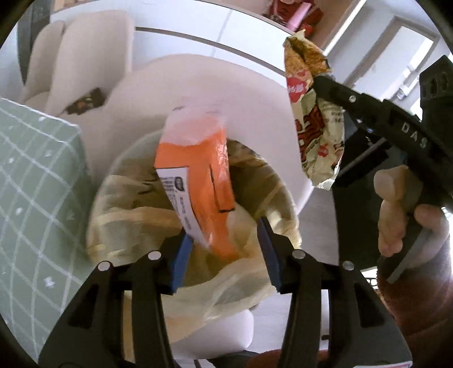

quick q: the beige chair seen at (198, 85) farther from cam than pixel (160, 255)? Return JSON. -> {"result": true}
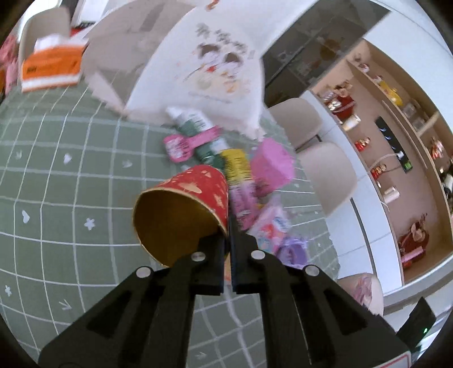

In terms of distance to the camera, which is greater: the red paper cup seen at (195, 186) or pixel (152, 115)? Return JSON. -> {"result": "pixel (152, 115)"}
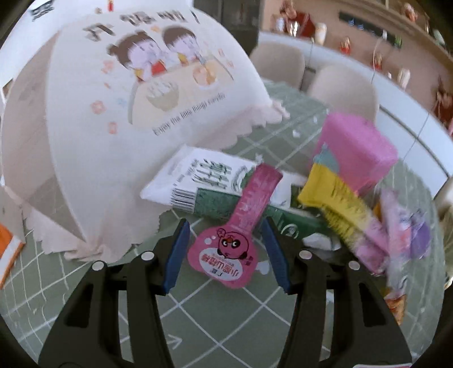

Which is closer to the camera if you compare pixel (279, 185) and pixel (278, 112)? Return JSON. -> {"result": "pixel (279, 185)"}
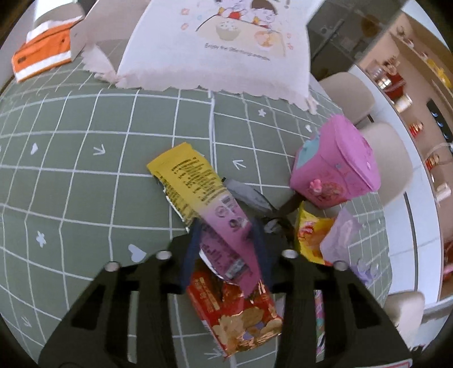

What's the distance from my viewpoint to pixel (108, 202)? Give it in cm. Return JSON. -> {"result_cm": 12.0}
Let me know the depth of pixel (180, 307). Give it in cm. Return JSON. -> {"result_cm": 10.7}
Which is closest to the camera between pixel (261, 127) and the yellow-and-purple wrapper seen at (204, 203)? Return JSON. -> {"result": "yellow-and-purple wrapper seen at (204, 203)"}
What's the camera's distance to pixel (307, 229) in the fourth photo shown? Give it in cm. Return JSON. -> {"result_cm": 16.0}
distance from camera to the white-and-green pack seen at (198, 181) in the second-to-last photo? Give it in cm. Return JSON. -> {"result_cm": 13.7}
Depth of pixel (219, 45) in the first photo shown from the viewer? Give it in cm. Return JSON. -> {"result_cm": 57.7}
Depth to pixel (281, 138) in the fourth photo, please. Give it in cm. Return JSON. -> {"result_cm": 23.3}
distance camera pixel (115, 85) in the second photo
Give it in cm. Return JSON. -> {"result_cm": 26.6}
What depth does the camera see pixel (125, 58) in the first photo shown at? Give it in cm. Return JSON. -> {"result_cm": 48.1}
